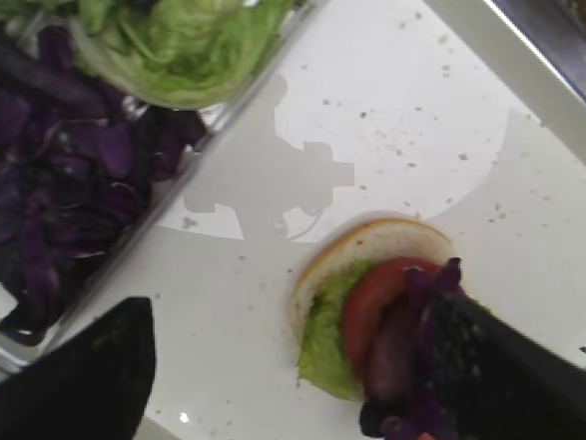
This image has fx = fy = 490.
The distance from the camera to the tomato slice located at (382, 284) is 20.8cm.
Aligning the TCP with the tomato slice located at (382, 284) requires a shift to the right.
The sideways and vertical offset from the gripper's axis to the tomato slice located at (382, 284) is 3.9cm to the right and 3.3cm down.
